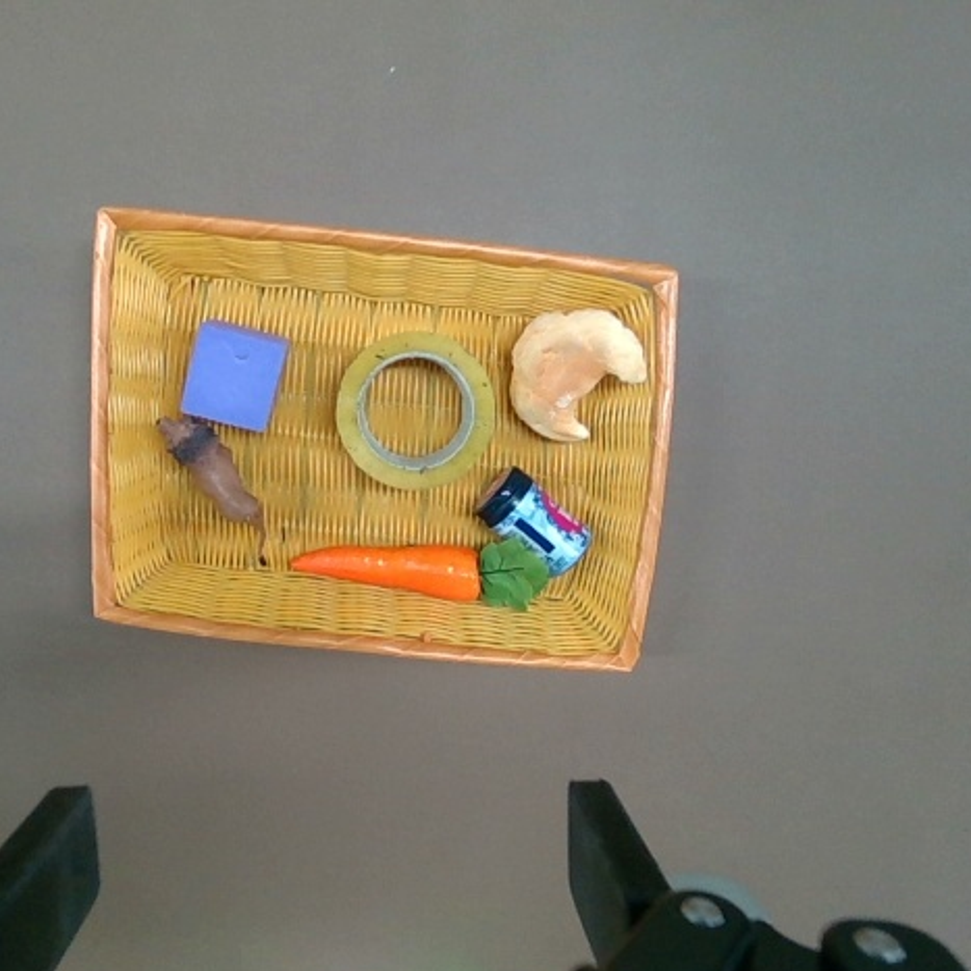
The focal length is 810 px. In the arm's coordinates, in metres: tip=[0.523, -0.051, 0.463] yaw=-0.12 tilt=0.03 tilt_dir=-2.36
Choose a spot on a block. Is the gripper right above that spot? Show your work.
Block: pixel (238, 362)
Going straight down, the gripper lands at: (377, 498)
Gap right in the image: about -0.091 m
Gap up in the image: about 0.103 m
Image right, in the arm's axes = (cos(yaw), sin(yaw)) = (cos(-0.12), sin(-0.12)) = (0.993, -0.120)
Image up, in the arm's axes = (-sin(yaw), cos(yaw)) = (0.120, 0.993)
Move = gap right * image right + gap up * image up = -0.091 * (0.993, -0.120) + 0.103 * (0.120, 0.993) = (-0.078, 0.113) m
Target = tip + move = (0.523, -0.051) + (-0.078, 0.113) = (0.445, 0.062) m
Distance to move = sqrt((-0.078)^2 + 0.113^2) = 0.137 m
Lined up (within 0.02 m)? 0.137 >= 0.02, so no
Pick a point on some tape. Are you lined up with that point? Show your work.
Tape: pixel (435, 468)
Going straight down, the gripper lands at: (377, 498)
Gap right in the image: about 0.043 m
Gap up in the image: about 0.025 m
Image right, in the arm's axes = (cos(yaw), sin(yaw)) = (cos(-0.12), sin(-0.12)) = (0.993, -0.120)
Image up, in the arm's axes = (-sin(yaw), cos(yaw)) = (0.120, 0.993)
Move = gap right * image right + gap up * image up = 0.043 * (0.993, -0.120) + 0.025 * (0.120, 0.993) = (0.046, 0.020) m
Target = tip + move = (0.523, -0.051) + (0.046, 0.020) = (0.569, -0.031) m
Distance to move = sqrt(0.046^2 + 0.020^2) = 0.050 m
Lined up (within 0.02 m)? 0.050 >= 0.02, so no
